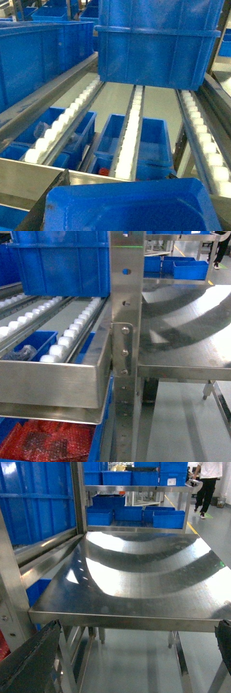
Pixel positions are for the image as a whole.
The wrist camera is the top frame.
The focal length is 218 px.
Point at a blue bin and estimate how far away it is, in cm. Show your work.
Position in the image: (158, 48)
Endpoints: (98, 45), (213, 45)
Span in pixels = 213 - 98 = 115 px
Real span: about 32.4 cm
Depth = focal length * real span / span in pixels = 218 * 32.4 / 115 = 61.4 cm
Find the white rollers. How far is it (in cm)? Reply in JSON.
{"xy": [128, 145], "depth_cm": 38.7}
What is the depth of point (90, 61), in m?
0.921
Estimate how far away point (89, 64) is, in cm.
88.8
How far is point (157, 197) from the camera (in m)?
0.062
